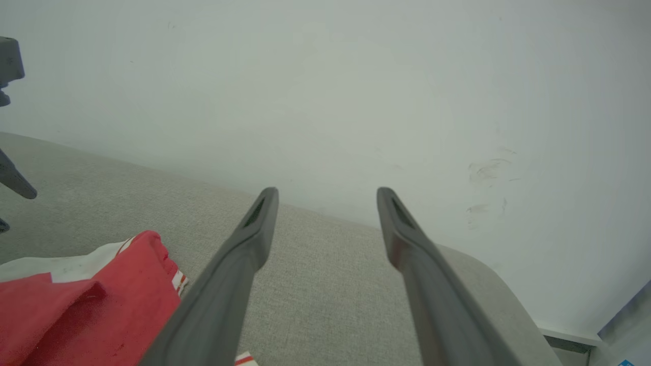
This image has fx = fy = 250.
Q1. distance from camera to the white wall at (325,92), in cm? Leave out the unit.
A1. 51.9

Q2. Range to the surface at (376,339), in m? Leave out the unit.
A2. 0.243

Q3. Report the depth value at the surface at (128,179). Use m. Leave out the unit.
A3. 0.398

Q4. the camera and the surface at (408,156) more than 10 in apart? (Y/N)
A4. Y

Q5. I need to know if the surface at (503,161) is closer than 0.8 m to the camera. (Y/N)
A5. Y

